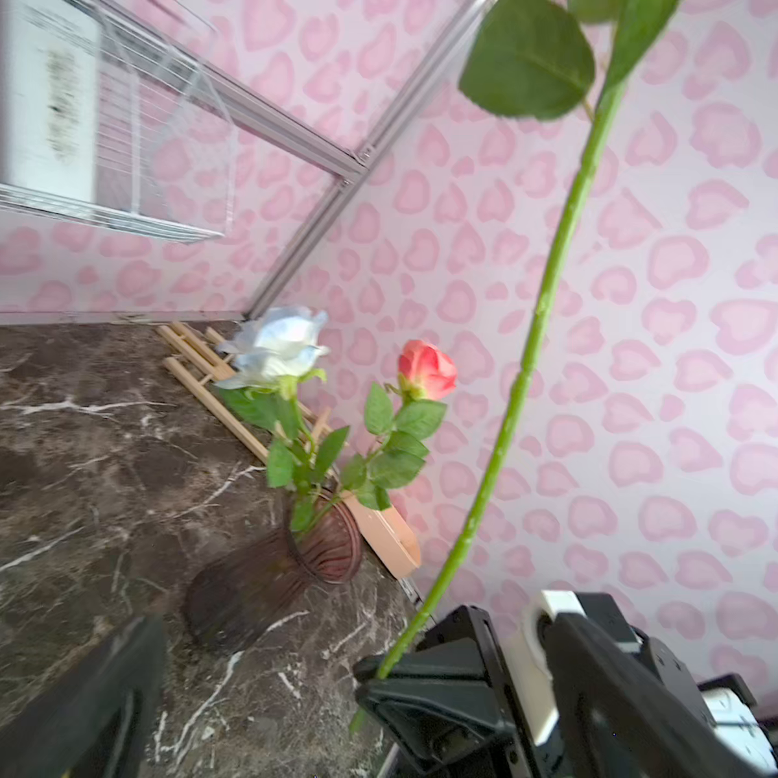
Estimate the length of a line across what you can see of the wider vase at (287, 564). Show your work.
Actual size ≈ 22.3 cm
Endpoints: (188, 629), (354, 521)
Size in pixels = sqrt((354 - 188)^2 + (629 - 521)^2) = 198 px
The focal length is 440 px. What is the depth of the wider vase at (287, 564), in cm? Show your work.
Depth = focal length * actual size / size in pixels = 440 * 22.3 / 198 = 49.6 cm
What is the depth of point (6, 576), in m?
0.422
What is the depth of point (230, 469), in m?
0.677
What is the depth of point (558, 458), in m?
0.725
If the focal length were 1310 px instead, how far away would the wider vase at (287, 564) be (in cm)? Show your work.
Depth = focal length * actual size / size in pixels = 1310 * 22.3 / 198 = 147.5 cm
